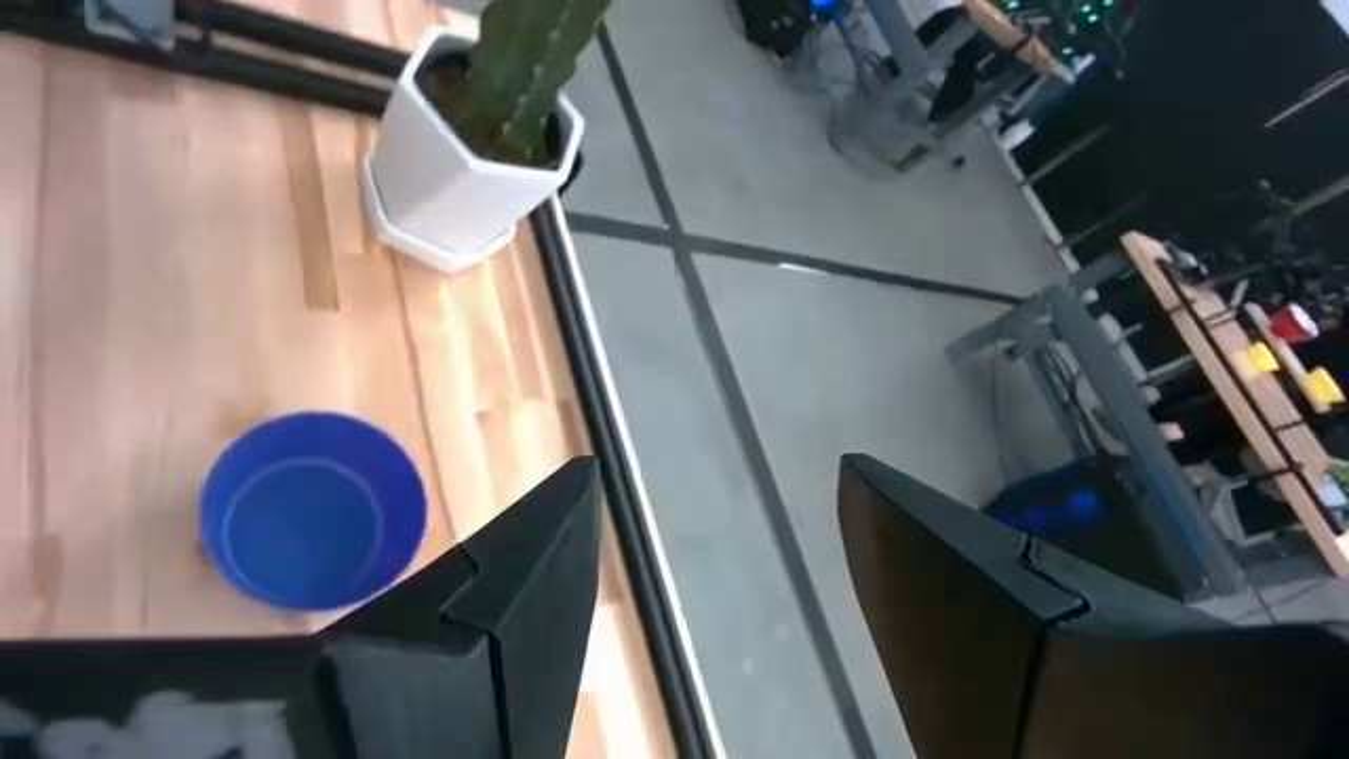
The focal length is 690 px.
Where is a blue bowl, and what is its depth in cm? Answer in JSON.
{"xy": [310, 494], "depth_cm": 43.5}
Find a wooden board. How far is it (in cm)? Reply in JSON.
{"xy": [213, 308], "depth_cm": 45.3}
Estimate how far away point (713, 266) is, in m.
2.430
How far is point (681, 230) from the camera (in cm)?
241.6
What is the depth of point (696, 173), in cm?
265.6
